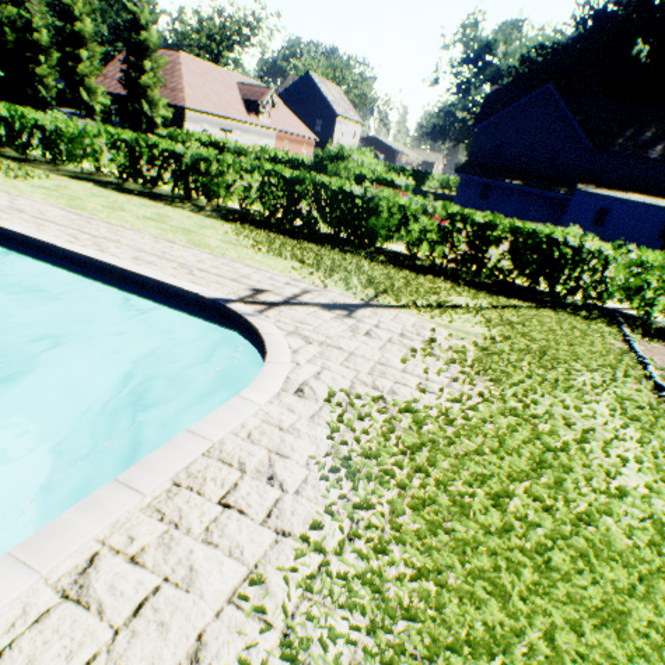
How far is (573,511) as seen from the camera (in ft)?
13.5

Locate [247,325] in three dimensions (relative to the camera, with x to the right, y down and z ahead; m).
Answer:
(-1.36, -0.08, 7.13)

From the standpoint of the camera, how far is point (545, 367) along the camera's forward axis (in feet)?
24.4

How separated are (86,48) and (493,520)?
1852 inches

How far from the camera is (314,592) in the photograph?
9.04ft

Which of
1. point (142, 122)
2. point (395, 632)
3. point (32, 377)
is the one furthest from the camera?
point (142, 122)

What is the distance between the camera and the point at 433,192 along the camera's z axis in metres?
64.7

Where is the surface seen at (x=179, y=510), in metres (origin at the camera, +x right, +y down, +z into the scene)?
(-1.14, 1.34, 3.21)

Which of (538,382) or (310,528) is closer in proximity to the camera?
(310,528)

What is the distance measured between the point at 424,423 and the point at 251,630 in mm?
3076

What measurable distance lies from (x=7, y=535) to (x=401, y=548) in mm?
5682

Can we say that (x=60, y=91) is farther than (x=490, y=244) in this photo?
Yes

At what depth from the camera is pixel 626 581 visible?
11.1 ft

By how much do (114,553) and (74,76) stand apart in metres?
45.3

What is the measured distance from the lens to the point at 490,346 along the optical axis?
25.9ft

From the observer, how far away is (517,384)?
6.61 meters

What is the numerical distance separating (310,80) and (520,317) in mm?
64620

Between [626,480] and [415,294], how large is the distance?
6057 millimetres

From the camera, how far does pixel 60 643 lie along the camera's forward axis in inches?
87.0

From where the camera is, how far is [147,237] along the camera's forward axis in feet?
35.0

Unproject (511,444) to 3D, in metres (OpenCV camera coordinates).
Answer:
(2.01, 1.27, 4.94)

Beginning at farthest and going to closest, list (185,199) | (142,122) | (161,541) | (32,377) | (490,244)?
(142,122), (185,199), (490,244), (32,377), (161,541)

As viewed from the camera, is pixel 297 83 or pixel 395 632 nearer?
pixel 395 632
